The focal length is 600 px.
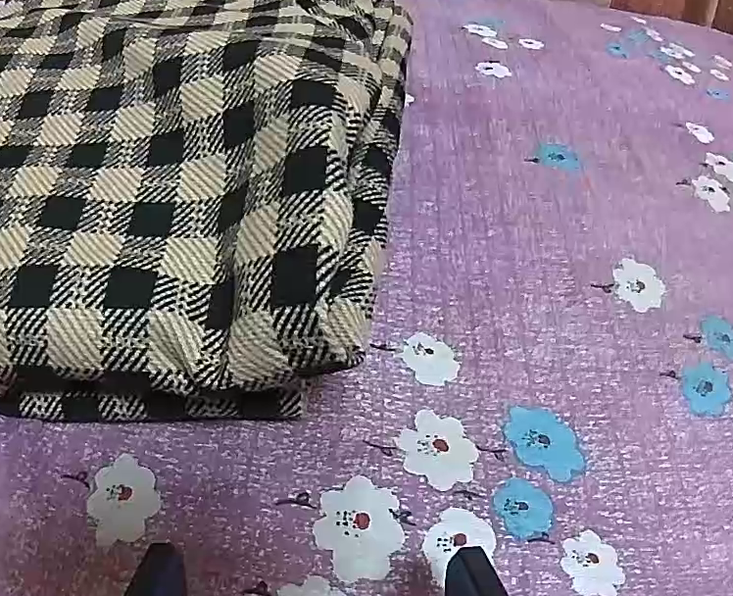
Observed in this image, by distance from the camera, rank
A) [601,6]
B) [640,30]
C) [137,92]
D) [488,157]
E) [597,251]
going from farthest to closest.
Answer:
1. [601,6]
2. [640,30]
3. [488,157]
4. [597,251]
5. [137,92]

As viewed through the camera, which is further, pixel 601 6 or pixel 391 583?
pixel 601 6

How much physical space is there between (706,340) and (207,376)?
17.4 cm

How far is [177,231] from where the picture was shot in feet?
0.528

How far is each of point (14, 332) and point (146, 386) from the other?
0.122ft

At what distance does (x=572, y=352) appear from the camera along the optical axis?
0.623 feet

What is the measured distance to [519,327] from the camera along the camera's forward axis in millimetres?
197

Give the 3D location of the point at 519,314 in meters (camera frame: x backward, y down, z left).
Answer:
(-0.201, 0.005, -0.052)

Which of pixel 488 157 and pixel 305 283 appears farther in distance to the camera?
pixel 488 157

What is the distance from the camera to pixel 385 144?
0.657ft

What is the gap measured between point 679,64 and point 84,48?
0.417 m

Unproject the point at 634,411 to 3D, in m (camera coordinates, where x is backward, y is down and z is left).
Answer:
(-0.173, 0.033, -0.085)

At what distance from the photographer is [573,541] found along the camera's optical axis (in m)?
0.141

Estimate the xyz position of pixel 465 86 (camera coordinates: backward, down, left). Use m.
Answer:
(-0.323, -0.120, -0.057)

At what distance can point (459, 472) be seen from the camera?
0.156 m

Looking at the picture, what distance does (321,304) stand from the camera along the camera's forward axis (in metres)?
0.125

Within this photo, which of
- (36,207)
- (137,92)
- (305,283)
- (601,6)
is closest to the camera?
(305,283)

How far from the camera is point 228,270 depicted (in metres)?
0.147

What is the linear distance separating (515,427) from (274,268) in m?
0.085

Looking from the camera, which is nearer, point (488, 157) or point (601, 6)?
point (488, 157)

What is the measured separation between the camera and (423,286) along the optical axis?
0.207 metres

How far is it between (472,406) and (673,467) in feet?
0.214

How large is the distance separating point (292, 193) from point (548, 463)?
0.327 feet
